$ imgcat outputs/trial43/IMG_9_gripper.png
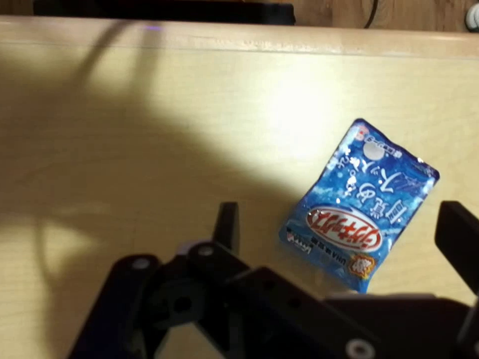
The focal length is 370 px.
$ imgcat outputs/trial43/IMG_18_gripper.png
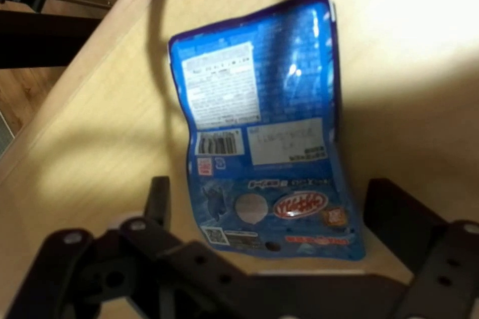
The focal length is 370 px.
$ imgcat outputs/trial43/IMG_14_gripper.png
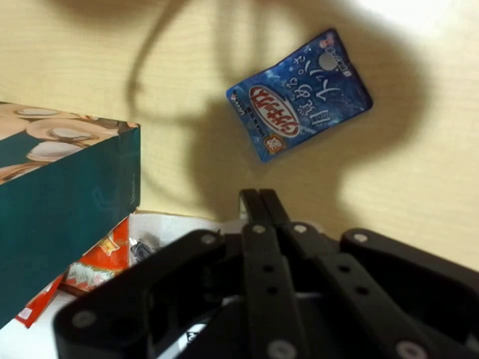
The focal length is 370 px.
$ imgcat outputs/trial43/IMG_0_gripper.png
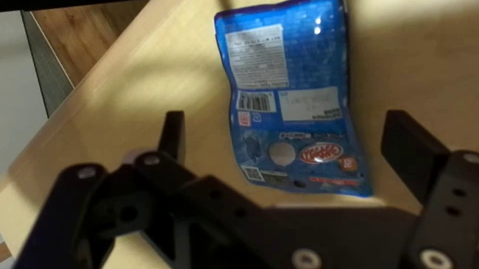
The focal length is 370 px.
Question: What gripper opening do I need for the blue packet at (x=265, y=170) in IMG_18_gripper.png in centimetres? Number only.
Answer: 7.4

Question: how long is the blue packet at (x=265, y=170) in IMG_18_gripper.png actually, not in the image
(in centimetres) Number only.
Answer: 11.6

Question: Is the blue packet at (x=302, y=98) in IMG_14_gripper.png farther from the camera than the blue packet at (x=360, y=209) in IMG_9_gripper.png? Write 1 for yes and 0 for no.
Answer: 1

